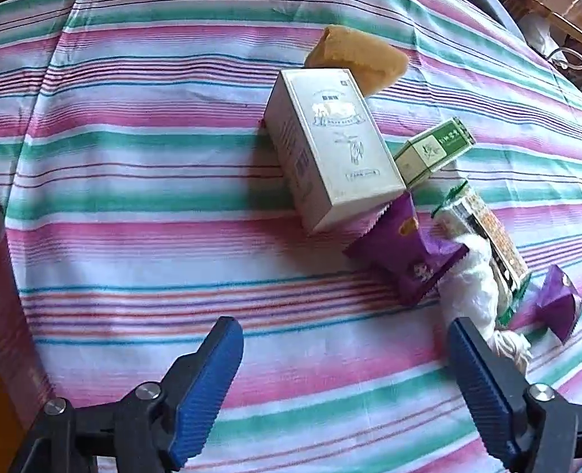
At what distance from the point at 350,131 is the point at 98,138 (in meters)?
0.164

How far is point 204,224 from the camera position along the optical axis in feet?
0.668

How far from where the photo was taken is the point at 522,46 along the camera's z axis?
382 mm

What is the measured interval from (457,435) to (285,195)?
0.664 ft

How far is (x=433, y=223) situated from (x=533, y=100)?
0.289 metres

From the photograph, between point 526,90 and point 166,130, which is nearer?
point 166,130

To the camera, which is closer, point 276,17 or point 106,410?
point 106,410

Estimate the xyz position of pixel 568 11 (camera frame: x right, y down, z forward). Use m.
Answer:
(0.876, -0.750, 0.683)

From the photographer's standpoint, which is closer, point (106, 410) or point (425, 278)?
point (106, 410)

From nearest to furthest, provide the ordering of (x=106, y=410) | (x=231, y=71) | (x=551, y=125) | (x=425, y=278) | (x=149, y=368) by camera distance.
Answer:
1. (x=106, y=410)
2. (x=149, y=368)
3. (x=425, y=278)
4. (x=231, y=71)
5. (x=551, y=125)

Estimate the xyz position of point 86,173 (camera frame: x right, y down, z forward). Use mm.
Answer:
(-132, -38, 192)

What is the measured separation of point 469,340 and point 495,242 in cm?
16.9

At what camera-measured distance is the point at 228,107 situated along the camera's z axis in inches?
9.24

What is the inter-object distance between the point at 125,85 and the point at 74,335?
172mm

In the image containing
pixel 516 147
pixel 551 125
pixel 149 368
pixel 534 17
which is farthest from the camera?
pixel 534 17

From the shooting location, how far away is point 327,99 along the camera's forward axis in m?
0.199

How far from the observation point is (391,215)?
0.669 feet

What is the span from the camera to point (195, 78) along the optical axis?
9.19 inches

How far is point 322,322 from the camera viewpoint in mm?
201

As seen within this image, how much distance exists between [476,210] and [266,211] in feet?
0.507

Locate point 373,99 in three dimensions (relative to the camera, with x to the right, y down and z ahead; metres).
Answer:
(0.068, -0.117, 0.274)

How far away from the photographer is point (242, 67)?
0.250 meters

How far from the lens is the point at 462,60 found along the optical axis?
331mm
